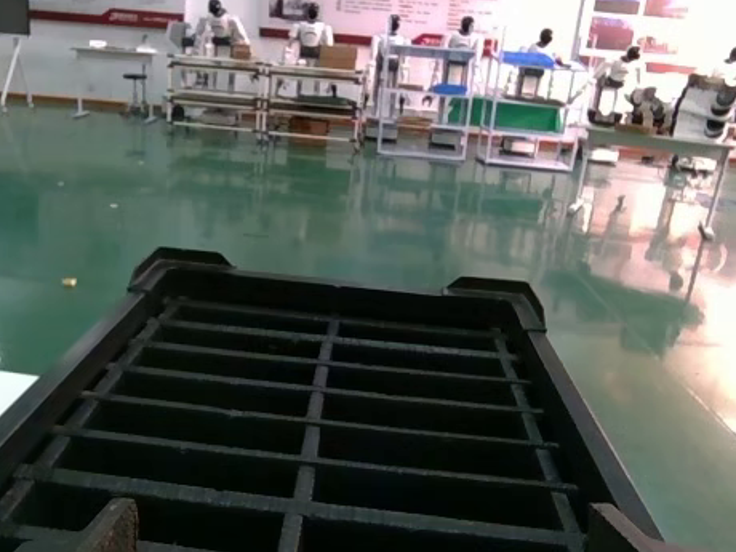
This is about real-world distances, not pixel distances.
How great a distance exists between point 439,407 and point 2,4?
7.430 m

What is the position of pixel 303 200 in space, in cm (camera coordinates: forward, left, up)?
(420.3, 44.0, 50.8)

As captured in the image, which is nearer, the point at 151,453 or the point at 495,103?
the point at 151,453

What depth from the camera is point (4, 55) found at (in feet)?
21.087

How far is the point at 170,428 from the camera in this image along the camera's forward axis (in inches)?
15.13

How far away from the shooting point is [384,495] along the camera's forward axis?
0.353 meters

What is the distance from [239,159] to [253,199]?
1277 mm

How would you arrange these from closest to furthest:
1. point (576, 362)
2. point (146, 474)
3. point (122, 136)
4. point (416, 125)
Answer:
1. point (146, 474)
2. point (576, 362)
3. point (122, 136)
4. point (416, 125)

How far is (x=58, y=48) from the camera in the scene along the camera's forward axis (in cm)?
653.3

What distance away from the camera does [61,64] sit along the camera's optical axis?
6566 millimetres

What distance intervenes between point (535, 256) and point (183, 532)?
3575mm

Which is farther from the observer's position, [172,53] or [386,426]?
[172,53]

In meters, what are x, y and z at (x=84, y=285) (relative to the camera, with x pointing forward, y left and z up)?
(2.644, 1.234, -0.043)

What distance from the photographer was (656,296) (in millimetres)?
3399

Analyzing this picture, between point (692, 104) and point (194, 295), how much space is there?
177.82 inches

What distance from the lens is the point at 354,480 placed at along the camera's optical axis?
0.353 metres

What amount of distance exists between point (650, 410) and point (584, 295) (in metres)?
1.049

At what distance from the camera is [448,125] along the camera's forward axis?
604.7 centimetres

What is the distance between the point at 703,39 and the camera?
6.500m

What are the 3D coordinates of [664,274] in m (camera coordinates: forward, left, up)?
(3.743, -1.711, 0.012)

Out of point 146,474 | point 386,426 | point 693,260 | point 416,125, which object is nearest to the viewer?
point 146,474

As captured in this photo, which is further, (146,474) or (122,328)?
(122,328)

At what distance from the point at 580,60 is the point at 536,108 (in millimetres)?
1179
